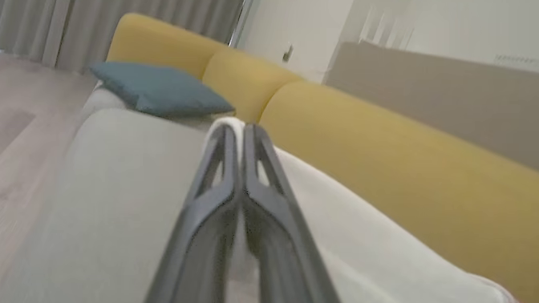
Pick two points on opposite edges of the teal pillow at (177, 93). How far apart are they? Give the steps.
Actual size ≈ 50.7 cm
Opposite edges: (102, 84), (225, 99)
Size in pixels = √((225 - 102)² + (99 - 84)²) = 124 px
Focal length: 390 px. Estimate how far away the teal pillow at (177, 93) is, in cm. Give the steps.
Distance from the camera = focal length × actual size / size in pixels = 390 × 50.7 / 124 = 159.5 cm
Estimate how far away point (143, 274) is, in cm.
54.7
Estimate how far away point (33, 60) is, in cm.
325.5
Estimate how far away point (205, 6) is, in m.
3.538
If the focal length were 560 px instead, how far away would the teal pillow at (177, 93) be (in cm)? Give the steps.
Distance from the camera = focal length × actual size / size in pixels = 560 × 50.7 / 124 = 229.0 cm
